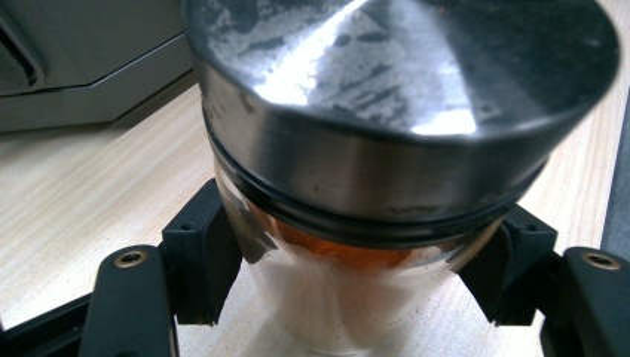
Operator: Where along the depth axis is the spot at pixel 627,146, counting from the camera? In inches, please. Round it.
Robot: about 8 in
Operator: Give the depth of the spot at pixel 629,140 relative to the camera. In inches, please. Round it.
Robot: about 9 in
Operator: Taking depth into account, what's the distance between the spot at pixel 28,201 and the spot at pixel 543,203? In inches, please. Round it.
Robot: about 12 in
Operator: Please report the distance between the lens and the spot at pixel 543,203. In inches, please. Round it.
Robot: about 7 in
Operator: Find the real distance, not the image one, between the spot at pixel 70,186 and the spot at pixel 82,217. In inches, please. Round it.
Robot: about 1 in
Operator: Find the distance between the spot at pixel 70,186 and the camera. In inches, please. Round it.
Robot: about 8 in
